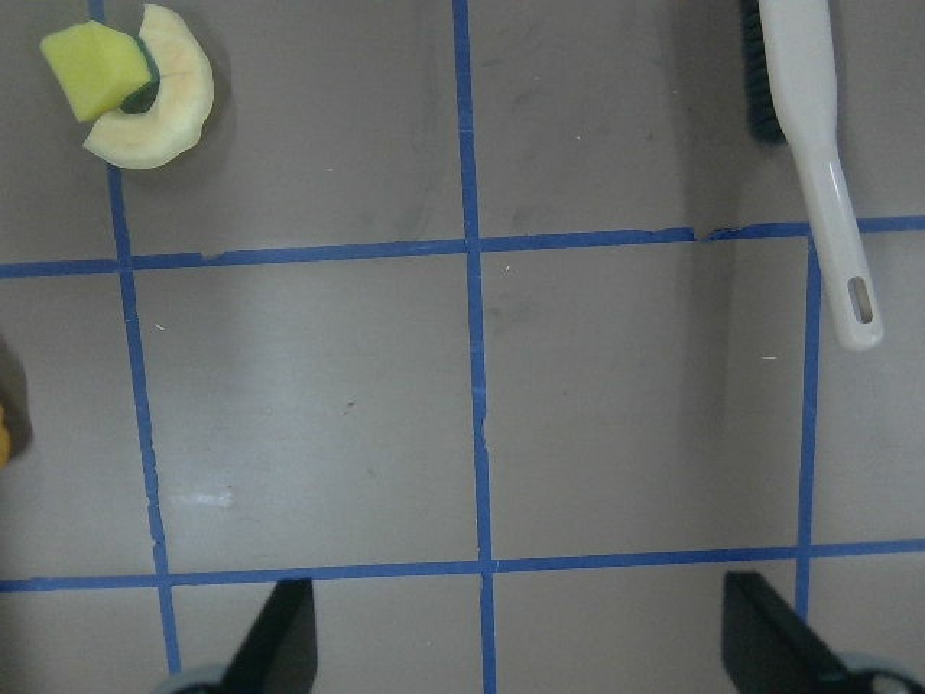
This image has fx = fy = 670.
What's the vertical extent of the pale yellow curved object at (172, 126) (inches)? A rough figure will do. ~1 inch
